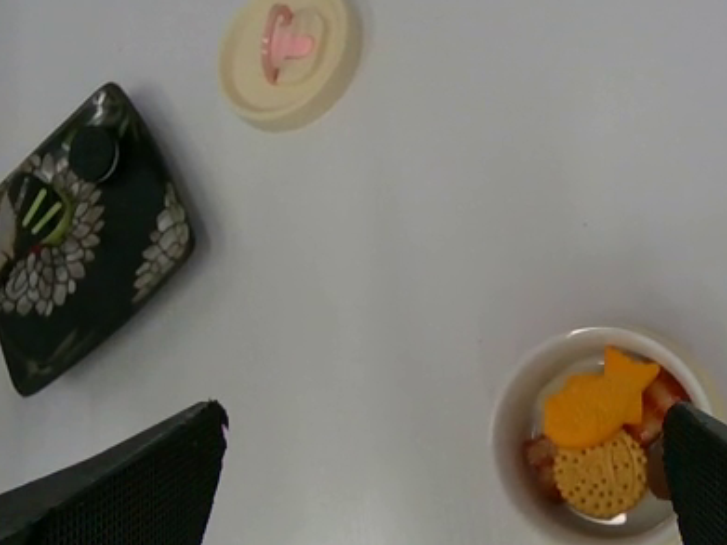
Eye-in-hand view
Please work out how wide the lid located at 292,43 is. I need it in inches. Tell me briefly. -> About 4.4 inches, judging by the image.
